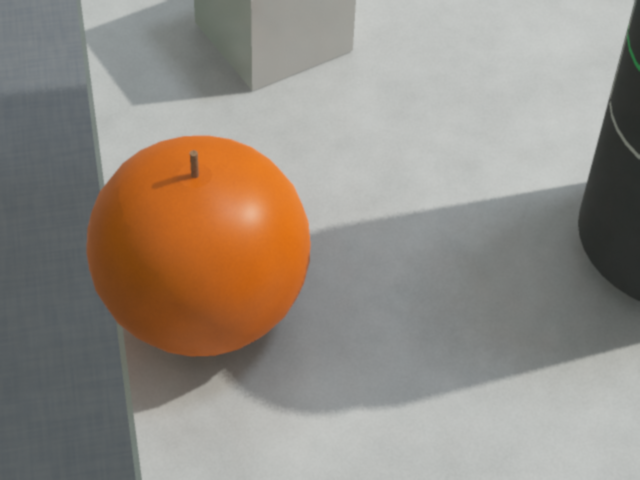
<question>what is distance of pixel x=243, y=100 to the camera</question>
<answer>approximately 55.0 centimeters</answer>
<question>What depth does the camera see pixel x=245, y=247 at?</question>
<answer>approximately 42.4 centimeters</answer>
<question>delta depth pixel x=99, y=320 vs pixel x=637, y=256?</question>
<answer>approximately 76.1 centimeters</answer>
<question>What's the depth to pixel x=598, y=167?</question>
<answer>approximately 47.2 centimeters</answer>
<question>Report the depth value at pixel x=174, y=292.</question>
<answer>approximately 42.3 centimeters</answer>
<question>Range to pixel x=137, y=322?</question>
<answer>approximately 43.5 centimeters</answer>
